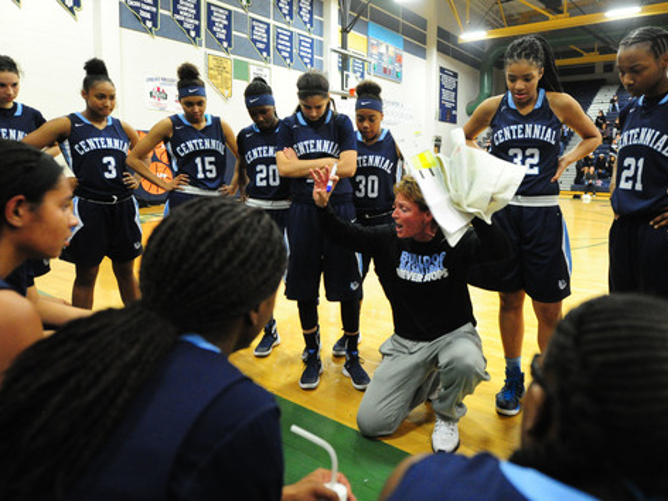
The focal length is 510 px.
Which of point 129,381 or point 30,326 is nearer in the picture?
point 129,381

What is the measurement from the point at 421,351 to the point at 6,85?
11.3 ft

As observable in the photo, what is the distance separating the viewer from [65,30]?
8311mm

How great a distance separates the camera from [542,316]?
288cm

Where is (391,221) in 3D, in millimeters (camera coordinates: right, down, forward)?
(436, -218, 3797)

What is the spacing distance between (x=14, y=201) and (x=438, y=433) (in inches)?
80.3

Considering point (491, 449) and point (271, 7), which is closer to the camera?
point (491, 449)

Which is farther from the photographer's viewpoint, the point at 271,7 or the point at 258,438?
the point at 271,7

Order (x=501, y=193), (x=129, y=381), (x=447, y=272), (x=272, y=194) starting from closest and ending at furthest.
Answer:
(x=129, y=381), (x=501, y=193), (x=447, y=272), (x=272, y=194)

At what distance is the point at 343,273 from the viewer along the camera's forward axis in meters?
3.37

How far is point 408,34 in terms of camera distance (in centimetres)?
1613

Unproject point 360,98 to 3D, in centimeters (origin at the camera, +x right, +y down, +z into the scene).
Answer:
(19, -109, 364)

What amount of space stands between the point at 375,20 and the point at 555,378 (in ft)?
51.1

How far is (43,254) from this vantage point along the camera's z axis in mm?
1494

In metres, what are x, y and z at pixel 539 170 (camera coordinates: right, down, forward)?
(1.18, -0.46, 2.81)

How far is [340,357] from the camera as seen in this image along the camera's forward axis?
3.74m

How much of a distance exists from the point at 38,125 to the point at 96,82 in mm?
707

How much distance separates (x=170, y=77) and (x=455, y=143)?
28.5 ft

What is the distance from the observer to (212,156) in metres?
4.04

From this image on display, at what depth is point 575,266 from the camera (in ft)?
20.8

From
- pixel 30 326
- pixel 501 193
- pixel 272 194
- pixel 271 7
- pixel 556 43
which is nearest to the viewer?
pixel 30 326

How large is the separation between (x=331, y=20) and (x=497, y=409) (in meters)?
12.2

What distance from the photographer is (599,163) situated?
17.4 metres
